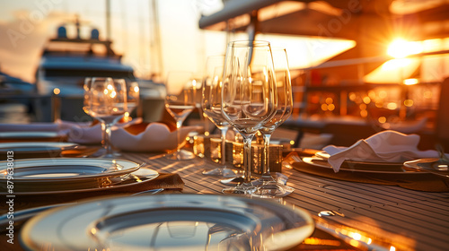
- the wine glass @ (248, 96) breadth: 7.8 cm.
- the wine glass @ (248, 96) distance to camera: 91.8 cm.
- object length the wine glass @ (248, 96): 21.8 cm.
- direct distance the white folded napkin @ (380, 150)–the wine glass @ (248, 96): 35.3 cm.
